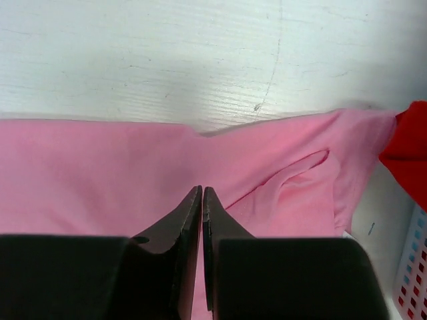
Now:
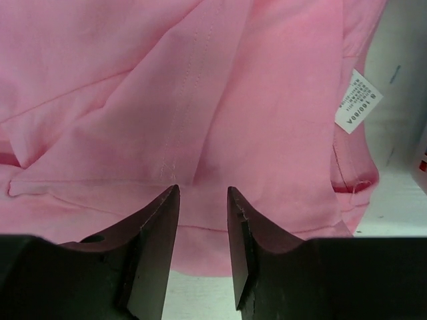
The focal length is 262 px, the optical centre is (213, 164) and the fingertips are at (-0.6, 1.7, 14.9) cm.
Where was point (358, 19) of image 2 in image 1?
[343, 206]
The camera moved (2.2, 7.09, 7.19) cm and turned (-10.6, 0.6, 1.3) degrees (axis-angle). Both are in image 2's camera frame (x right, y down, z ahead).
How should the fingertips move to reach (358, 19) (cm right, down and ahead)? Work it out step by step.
Same point in image 1: (343, 206)
Lens distortion: small
Without the rotation = (343, 206) rotated by (10.6, -0.6, -1.3) degrees = (339, 154)
Shift in y = 154 − 19 = 135 px
Pixels from centre = 154 − 164 = -10 px
Depth = (focal length × move down − pixels from centre × move ahead) / shift = (262 × 7.09 − (-10) × 7.19) / 135 = (1857.58 − (-71.9)) / 135 = 1929.48 / 135 = 14.3 cm
Right of the camera = (x − centre x) × depth / focal length = (358 − 213) × 14.3 / 262 = 7.9 cm
Down from the camera = (y − centre y) × depth / focal length = (19 − 164) × 14.3 / 262 = -7.9 cm
Offset = (right, down, depth) − fingertips = (7.9, -7.9, 14.3) − (-0.6, 1.7, 14.9) = (8.5, -9.6, -0.6) cm
If I closed now, would that point be between the fingertips? no
